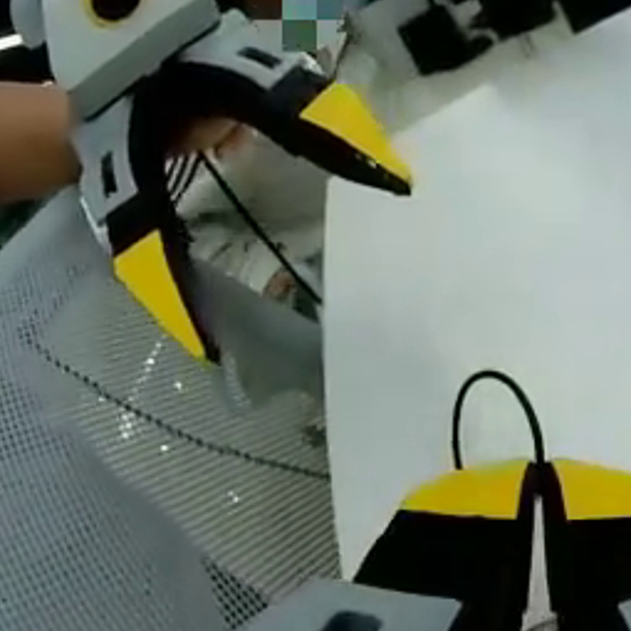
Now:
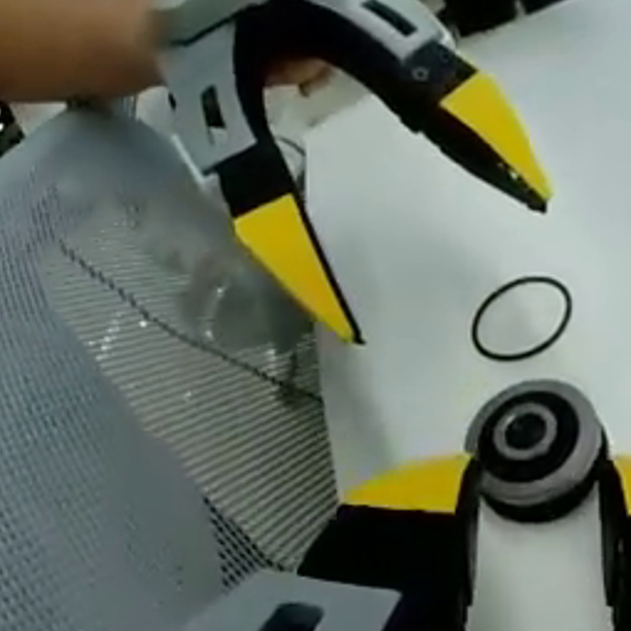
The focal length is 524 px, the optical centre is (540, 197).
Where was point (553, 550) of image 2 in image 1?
out of view
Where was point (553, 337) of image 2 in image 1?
hidden
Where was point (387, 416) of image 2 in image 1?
hidden
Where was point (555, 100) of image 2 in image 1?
[600, 161]
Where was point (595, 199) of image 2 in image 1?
out of view
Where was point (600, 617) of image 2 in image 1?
out of view
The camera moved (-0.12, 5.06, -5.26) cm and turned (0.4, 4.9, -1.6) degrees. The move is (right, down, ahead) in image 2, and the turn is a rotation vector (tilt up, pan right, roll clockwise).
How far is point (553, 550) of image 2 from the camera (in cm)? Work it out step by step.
Same point in image 1: out of view, so can't triangulate
Depth ≈ 12.3 cm
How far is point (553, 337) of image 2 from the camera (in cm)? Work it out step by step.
Same point in image 1: hidden, so can't triangulate
Depth ≈ 19.1 cm
